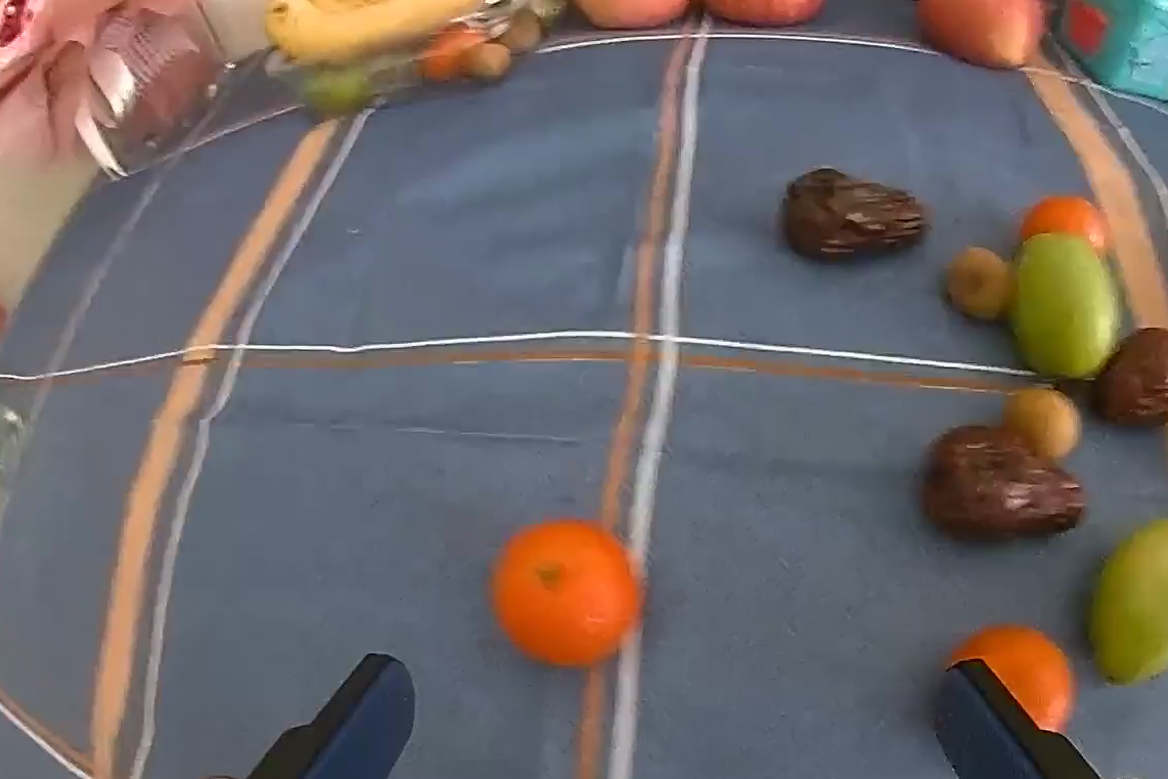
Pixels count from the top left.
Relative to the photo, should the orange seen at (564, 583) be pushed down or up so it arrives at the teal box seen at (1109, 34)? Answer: up
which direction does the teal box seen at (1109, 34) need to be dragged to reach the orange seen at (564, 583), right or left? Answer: left
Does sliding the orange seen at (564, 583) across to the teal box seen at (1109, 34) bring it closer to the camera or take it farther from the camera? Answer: farther
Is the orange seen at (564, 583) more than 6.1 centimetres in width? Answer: no
